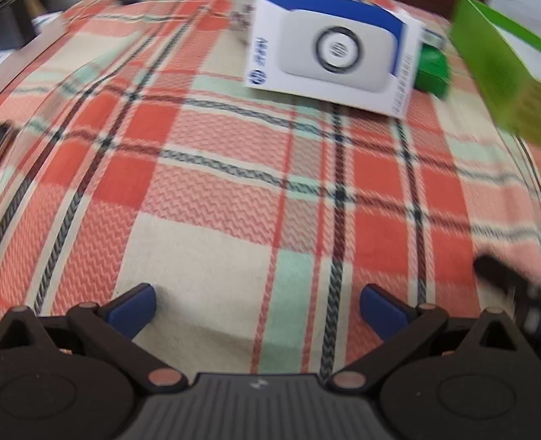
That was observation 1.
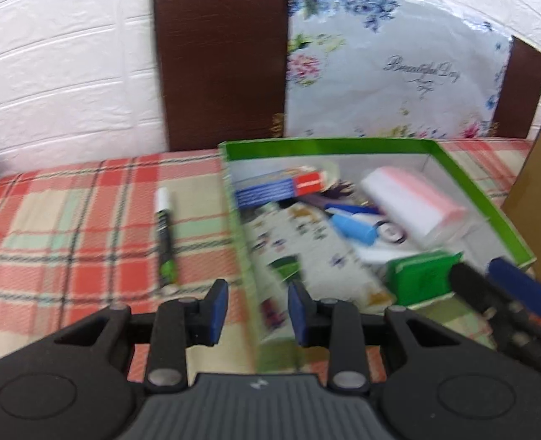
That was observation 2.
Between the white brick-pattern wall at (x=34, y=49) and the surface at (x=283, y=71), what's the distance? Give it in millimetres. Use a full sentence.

The straight-line distance between the white brick-pattern wall at (x=34, y=49) and the surface at (x=283, y=71) is 351 mm.

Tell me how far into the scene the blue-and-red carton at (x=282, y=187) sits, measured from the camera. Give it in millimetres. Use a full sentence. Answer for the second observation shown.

The distance from the camera to the blue-and-red carton at (x=282, y=187) is 295 mm.

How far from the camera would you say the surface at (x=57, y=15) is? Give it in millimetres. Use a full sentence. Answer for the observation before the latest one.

The surface at (x=57, y=15) has a depth from the camera of 258 mm.

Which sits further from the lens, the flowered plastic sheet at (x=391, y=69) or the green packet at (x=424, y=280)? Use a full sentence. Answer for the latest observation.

As for the green packet at (x=424, y=280) and the flowered plastic sheet at (x=391, y=69), the farther away is the flowered plastic sheet.

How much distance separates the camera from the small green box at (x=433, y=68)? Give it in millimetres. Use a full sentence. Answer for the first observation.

The picture puts the small green box at (x=433, y=68) at a depth of 225 mm.

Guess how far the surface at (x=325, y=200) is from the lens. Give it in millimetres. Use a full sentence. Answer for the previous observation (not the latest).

The z-distance from the camera to the surface at (x=325, y=200) is 168 mm.

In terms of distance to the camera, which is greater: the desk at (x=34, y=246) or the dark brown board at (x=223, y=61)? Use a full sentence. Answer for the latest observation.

Looking at the desk at (x=34, y=246) and the dark brown board at (x=223, y=61), the one further back is the dark brown board.

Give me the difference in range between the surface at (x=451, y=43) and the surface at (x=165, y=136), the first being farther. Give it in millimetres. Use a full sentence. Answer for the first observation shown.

The extra depth of the surface at (x=451, y=43) over the surface at (x=165, y=136) is 118 mm.

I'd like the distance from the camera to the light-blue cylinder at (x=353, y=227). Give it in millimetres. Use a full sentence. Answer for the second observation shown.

Relative to the camera, the light-blue cylinder at (x=353, y=227) sits at a depth of 256 mm.

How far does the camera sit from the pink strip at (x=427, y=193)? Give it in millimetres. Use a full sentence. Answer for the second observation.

The z-distance from the camera to the pink strip at (x=427, y=193) is 283 mm.

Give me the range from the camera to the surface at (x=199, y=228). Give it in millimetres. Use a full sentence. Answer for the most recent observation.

Looking through the camera, the surface at (x=199, y=228) is about 323 mm away.

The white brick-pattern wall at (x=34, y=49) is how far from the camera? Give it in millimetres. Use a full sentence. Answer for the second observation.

Relative to the camera, the white brick-pattern wall at (x=34, y=49) sits at a depth of 282 mm.

